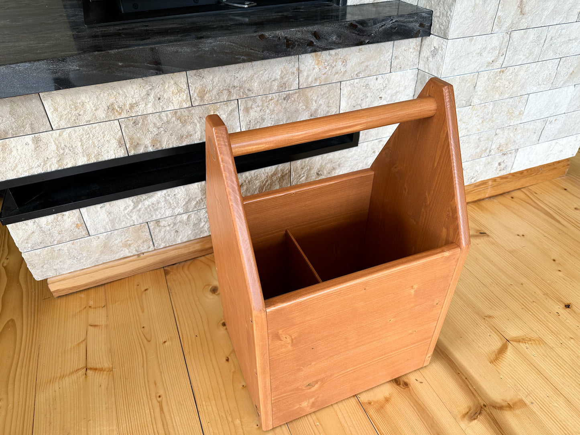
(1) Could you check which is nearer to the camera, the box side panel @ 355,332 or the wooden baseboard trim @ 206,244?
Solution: box side panel
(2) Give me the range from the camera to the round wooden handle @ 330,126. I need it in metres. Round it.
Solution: 0.71
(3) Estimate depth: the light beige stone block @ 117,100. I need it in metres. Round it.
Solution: 0.93
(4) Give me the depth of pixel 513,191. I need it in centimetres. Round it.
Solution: 139
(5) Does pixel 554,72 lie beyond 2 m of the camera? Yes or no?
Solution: no
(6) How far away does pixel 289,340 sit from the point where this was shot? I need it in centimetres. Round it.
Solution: 73
